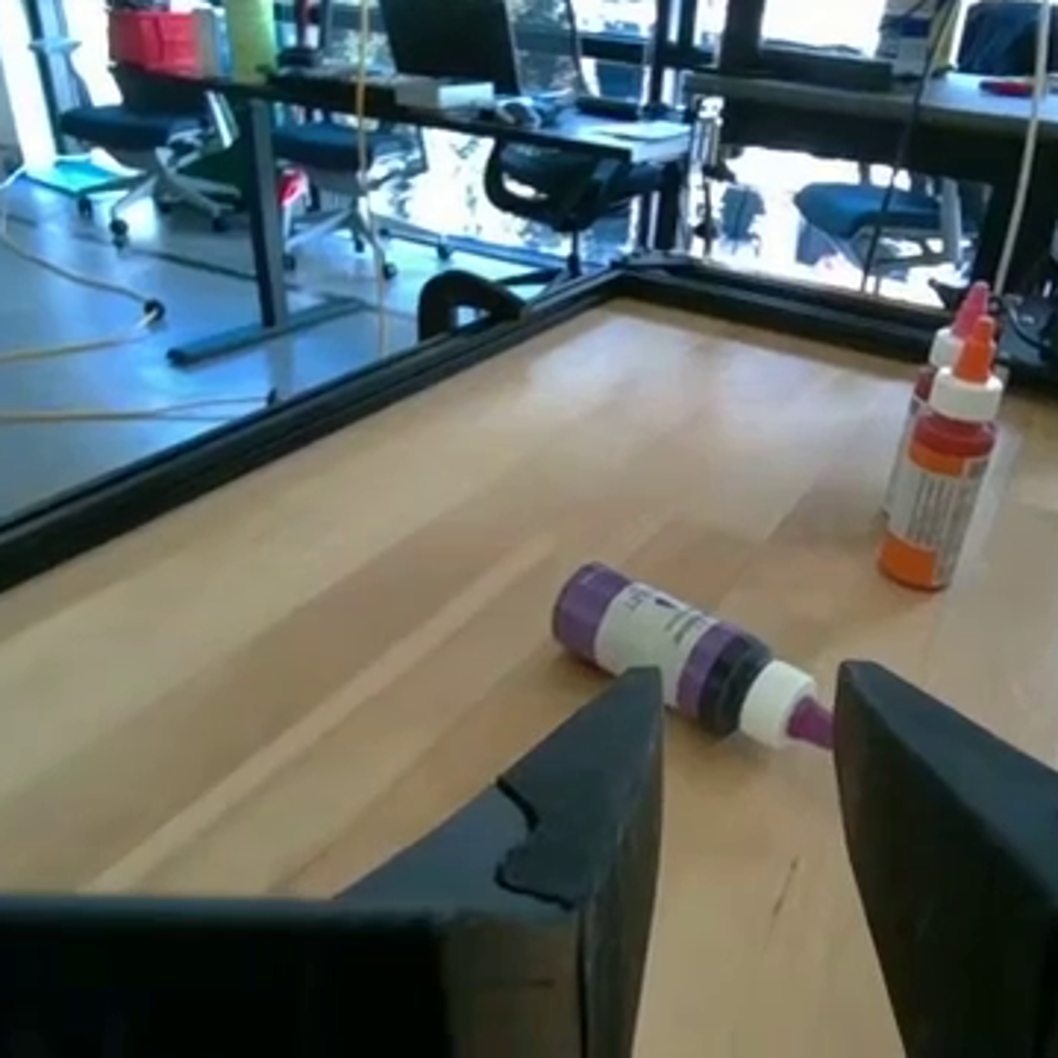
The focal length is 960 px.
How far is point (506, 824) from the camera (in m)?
0.07
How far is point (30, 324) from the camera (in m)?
2.95
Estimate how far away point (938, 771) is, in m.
0.08
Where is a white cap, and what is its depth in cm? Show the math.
Location: (786, 686)
Opposite edges: (755, 740), (795, 668)
Size in pixels = √((795 − 755)² + (740 − 668)²) = 82 px
Real size ≈ 2.7 cm
Distance = focal length × real size / size in pixels = 960 × 2.7 / 82 = 31.6 cm
